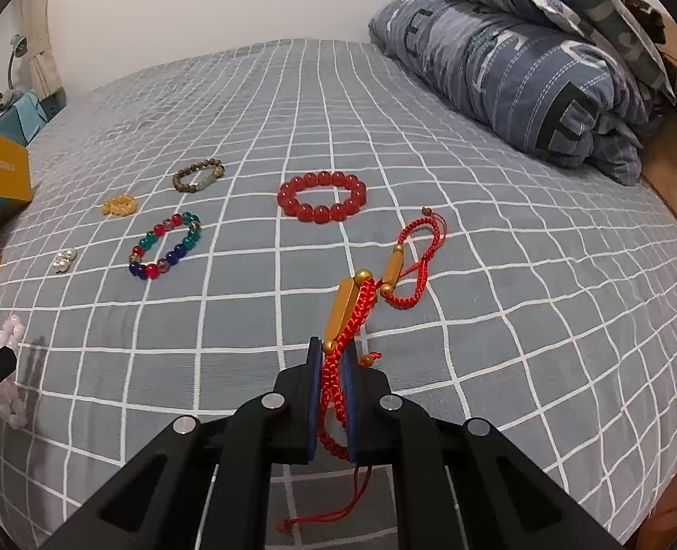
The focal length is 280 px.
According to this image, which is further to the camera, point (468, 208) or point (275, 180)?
point (275, 180)

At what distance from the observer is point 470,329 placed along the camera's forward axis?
16.1 cm

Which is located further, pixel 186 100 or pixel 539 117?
pixel 186 100

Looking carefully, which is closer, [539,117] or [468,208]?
[468,208]

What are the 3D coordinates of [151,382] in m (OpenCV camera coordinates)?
(-0.109, 0.063, 0.131)

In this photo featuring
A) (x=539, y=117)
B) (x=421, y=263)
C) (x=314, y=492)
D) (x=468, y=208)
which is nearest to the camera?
(x=314, y=492)

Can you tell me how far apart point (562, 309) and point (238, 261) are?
9.54 inches

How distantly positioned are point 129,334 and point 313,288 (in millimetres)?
130

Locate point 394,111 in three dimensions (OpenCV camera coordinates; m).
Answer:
(0.100, -0.290, 0.438)

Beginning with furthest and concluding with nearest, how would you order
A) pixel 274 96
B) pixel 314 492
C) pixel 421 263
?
pixel 274 96
pixel 421 263
pixel 314 492

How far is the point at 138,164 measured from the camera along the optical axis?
0.307 metres

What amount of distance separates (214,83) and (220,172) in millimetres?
581

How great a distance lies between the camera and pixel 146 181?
0.880 ft

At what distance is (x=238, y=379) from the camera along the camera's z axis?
0.140 metres

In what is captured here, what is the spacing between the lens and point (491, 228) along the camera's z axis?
0.213m

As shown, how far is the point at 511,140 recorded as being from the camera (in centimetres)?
38.1

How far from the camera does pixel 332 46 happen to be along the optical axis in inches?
29.11

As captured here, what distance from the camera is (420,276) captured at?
184 millimetres

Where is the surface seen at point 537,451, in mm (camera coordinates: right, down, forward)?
(112, 98, 106)

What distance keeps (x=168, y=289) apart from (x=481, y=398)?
210 mm

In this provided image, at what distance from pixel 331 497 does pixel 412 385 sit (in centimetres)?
7.3

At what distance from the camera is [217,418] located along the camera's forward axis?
0.409ft

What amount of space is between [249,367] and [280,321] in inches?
1.33
